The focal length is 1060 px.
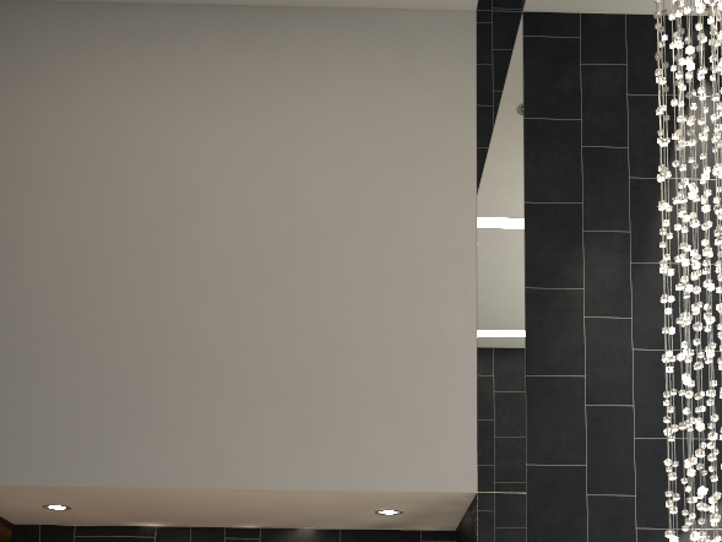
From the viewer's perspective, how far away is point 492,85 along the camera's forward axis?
7322 mm

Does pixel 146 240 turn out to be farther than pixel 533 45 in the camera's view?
No

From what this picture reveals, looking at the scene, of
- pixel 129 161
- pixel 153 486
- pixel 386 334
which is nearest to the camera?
pixel 153 486

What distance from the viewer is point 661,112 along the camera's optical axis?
614 cm

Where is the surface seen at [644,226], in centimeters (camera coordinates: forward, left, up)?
(696, -177, 26)

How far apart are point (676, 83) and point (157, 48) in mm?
3198

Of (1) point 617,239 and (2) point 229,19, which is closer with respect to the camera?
(1) point 617,239

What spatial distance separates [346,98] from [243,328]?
1.63 m

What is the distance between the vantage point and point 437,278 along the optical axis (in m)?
6.80

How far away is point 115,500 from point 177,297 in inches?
52.2

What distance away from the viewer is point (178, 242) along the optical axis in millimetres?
6871

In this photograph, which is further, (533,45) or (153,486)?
(533,45)

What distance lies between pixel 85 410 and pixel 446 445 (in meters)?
2.20

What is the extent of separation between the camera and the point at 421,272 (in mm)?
6814

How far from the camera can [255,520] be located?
7.18 meters

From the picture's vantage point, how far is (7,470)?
6.28 metres

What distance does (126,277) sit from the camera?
677cm

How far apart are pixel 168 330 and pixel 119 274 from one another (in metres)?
0.47

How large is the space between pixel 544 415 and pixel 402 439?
0.88m

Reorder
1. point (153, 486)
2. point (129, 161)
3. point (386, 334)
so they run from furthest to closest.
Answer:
point (129, 161) > point (386, 334) > point (153, 486)

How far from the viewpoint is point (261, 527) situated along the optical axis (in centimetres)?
743

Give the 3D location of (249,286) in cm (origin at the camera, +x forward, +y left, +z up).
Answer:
(676, 69, -10)

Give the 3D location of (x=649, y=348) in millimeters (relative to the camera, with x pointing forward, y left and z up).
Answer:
(6635, -1770, -465)
